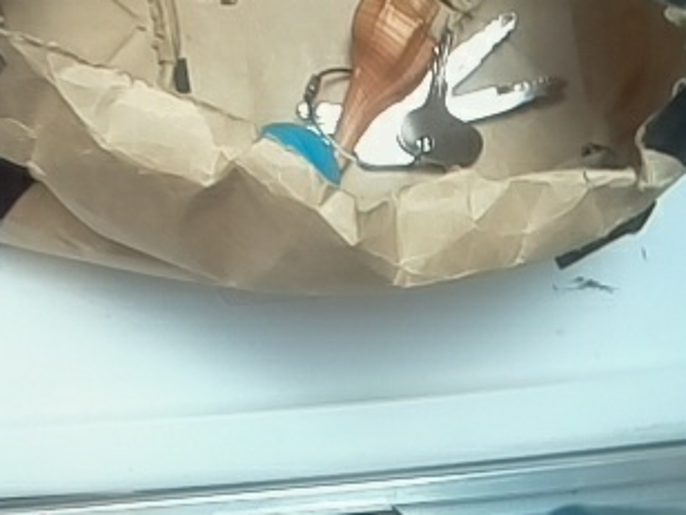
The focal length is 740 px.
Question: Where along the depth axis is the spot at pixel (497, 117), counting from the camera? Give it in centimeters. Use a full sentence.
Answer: From the lens, the spot at pixel (497, 117) is about 29.5 cm away.

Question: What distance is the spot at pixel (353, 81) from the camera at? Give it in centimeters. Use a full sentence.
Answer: The spot at pixel (353, 81) lies at roughly 28.6 cm from the camera.

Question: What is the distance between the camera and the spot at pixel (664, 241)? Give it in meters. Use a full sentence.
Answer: Looking through the camera, the spot at pixel (664, 241) is about 0.313 m away.

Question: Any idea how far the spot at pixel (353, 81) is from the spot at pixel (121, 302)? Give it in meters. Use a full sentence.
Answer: The distance separating the spot at pixel (353, 81) and the spot at pixel (121, 302) is roughly 0.122 m.

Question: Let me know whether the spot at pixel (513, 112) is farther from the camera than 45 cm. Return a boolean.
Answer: false

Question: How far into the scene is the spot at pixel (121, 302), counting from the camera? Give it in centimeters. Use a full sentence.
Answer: From where the picture was taken, the spot at pixel (121, 302) is about 27.6 cm away.

